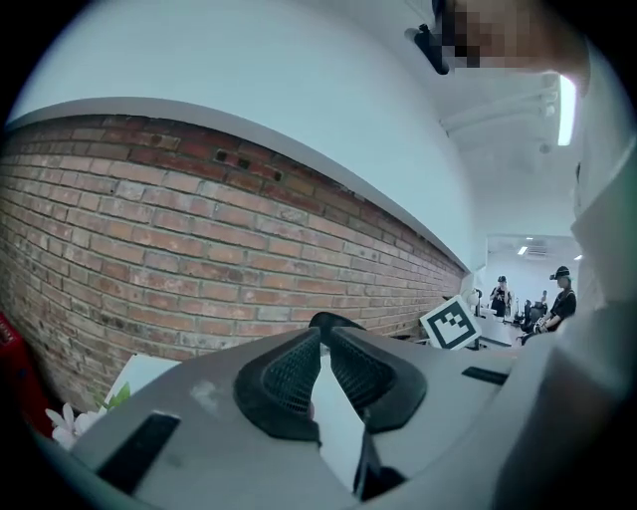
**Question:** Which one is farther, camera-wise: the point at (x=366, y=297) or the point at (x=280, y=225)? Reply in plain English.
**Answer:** The point at (x=366, y=297), I'd say.

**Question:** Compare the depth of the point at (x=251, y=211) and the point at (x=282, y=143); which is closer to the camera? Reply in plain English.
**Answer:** The point at (x=282, y=143) is the nearer one.

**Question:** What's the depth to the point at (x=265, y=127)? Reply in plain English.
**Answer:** 0.311 m from the camera.

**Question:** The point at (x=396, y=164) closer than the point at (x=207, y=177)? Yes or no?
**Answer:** no

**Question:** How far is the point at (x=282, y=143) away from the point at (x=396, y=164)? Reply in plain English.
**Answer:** Around 0.503 m.

